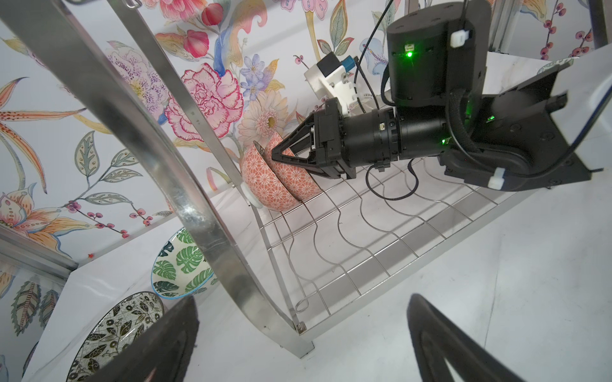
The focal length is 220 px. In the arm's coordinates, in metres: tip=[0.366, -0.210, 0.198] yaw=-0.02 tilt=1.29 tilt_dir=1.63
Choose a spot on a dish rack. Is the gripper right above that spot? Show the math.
Dish rack: pixel (351, 242)
Where the gripper would land: (352, 376)
Gap right in the picture ≈ 0.022 m
Gap up in the picture ≈ 0.141 m
Picture right, in the arm's axes = (cos(yaw), sin(yaw)) = (cos(-0.02), sin(-0.02)) = (1.000, -0.020)
Picture up, in the arm's axes = (-sin(yaw), cos(yaw)) = (0.020, 1.000)
Move = gap right × picture right + gap up × picture up = 0.022 × (1.000, -0.020) + 0.141 × (0.020, 1.000) = (0.025, 0.141) m
Target = tip + move = (0.366, -0.210) + (0.025, 0.141) = (0.391, -0.069) m
Distance to move = √(0.025² + 0.141²) = 0.143 m
Lined up (within 0.02 m)? 0.143 ≥ 0.02, so no
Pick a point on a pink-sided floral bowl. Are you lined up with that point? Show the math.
Pink-sided floral bowl: pixel (268, 190)
Where the gripper would land: (352, 376)
Gap right in the picture ≈ -0.071 m
Gap up in the picture ≈ 0.172 m
Picture right, in the arm's axes = (cos(yaw), sin(yaw)) = (cos(-0.02), sin(-0.02)) = (1.000, -0.020)
Picture up, in the arm's axes = (-sin(yaw), cos(yaw)) = (0.020, 1.000)
Move = gap right × picture right + gap up × picture up = -0.071 × (1.000, -0.020) + 0.172 × (0.020, 1.000) = (-0.068, 0.173) m
Target = tip + move = (0.366, -0.210) + (-0.068, 0.173) = (0.298, -0.037) m
Distance to move = √((-0.068)² + 0.173²) = 0.186 m
Lined up (within 0.02 m)? 0.186 ≥ 0.02, so no
